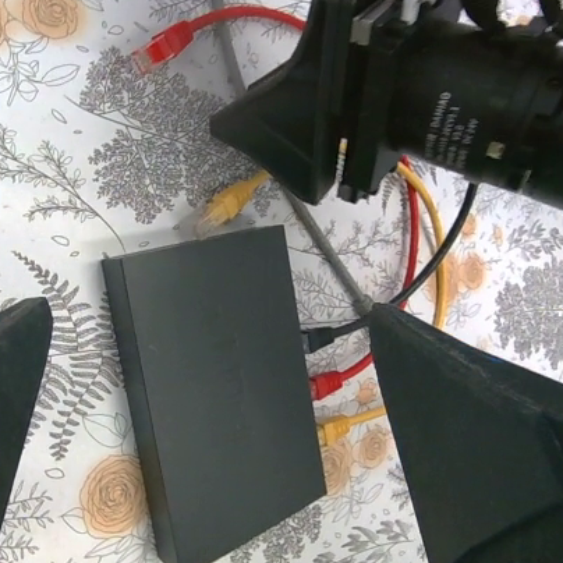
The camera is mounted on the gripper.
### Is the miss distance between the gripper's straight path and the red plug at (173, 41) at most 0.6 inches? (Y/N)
N

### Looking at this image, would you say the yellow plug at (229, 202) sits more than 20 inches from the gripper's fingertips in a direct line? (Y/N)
N

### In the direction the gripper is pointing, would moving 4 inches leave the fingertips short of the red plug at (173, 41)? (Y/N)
Y

